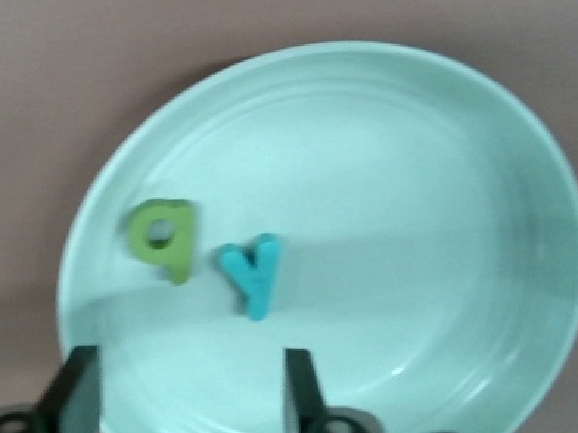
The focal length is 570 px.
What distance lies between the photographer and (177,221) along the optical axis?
0.210 m

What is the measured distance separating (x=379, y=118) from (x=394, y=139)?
1.1cm

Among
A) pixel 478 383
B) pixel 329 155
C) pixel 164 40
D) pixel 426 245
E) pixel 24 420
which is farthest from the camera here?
pixel 478 383

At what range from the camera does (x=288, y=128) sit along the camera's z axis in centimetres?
21.0

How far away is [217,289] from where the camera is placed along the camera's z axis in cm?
23.1

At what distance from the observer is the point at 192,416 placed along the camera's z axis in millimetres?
247

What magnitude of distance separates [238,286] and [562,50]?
0.155 metres

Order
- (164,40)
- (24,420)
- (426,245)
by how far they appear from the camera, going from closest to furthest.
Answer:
(24,420), (164,40), (426,245)

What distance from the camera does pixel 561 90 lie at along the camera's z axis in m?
0.230

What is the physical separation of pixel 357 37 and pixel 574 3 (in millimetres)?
83

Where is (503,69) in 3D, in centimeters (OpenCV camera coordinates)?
(8.2, -5.6, 22.3)

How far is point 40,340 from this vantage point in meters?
0.230

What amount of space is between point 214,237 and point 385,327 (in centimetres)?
8.5

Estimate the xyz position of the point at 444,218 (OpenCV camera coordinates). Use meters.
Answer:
(0.061, 0.000, 0.235)

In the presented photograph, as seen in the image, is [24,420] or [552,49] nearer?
[24,420]

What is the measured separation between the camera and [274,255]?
0.224m

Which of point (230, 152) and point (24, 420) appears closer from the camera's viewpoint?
point (24, 420)

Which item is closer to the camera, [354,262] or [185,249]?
[185,249]

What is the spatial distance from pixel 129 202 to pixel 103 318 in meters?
0.047

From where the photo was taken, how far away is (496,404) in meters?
0.257

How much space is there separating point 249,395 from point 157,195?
0.329 feet

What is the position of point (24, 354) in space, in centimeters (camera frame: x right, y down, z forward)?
(-11.0, 5.7, 23.1)

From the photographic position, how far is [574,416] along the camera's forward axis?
293 millimetres
